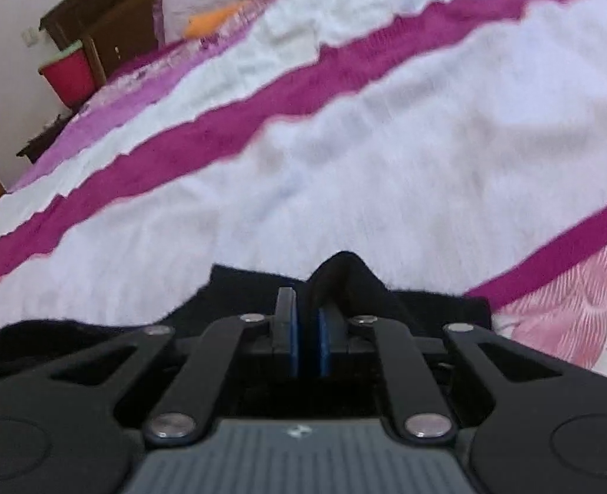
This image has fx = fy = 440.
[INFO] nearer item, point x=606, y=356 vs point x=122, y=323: Point x=606, y=356.
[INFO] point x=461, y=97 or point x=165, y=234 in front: Point x=461, y=97.
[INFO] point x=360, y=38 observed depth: 43.3 cm.
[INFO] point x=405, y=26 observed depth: 40.3 cm.
